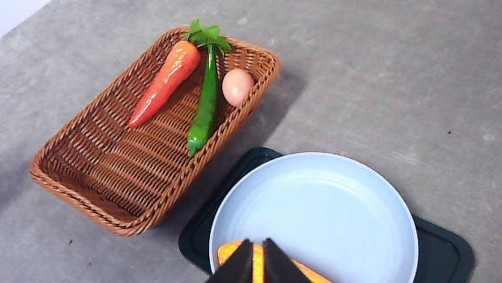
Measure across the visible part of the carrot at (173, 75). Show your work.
True span ≈ 12.9 cm
Opposite edges: (142, 124), (193, 44)
Span in pixels = √((193 - 142)² + (124 - 44)²) = 95 px
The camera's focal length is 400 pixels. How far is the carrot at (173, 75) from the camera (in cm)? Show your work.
Depth = focal length · true span / span in pixels = 400 · 12.9 / 95 = 54.3 cm
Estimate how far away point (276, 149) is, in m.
0.501
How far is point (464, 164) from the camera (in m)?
0.442
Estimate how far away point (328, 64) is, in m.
0.577
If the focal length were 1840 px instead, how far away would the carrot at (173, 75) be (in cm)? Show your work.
Depth = focal length · true span / span in pixels = 1840 · 12.9 / 95 = 249.9 cm
